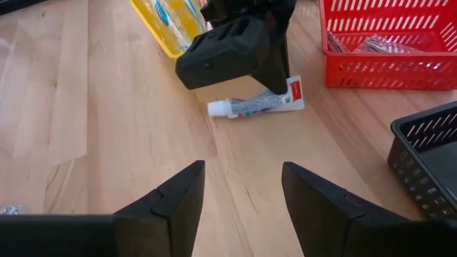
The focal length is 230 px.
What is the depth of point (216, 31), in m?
0.15
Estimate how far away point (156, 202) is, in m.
0.07
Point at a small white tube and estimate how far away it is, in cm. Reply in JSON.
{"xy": [255, 104], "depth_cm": 23.4}
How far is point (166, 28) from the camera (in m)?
0.30
